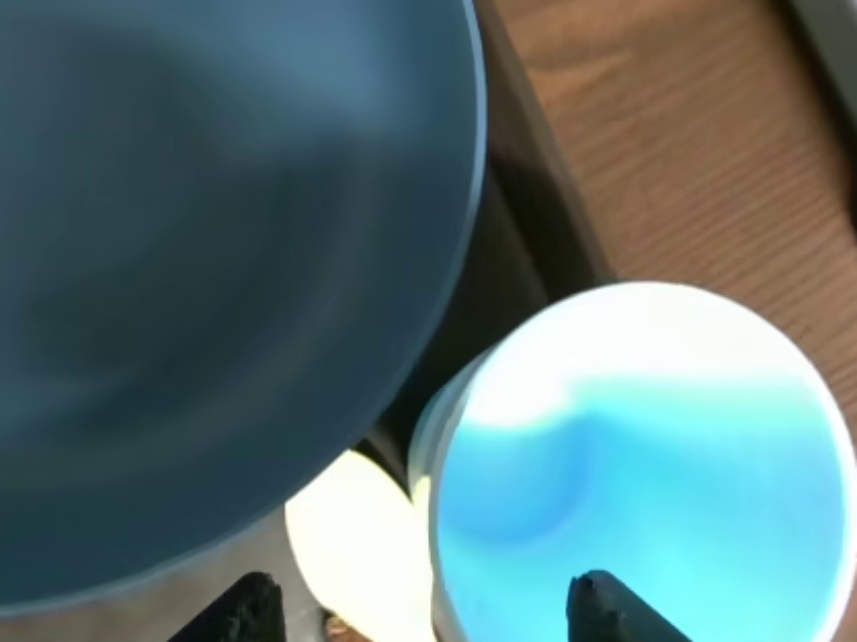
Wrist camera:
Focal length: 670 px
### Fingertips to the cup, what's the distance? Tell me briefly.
Something like 94 millimetres.

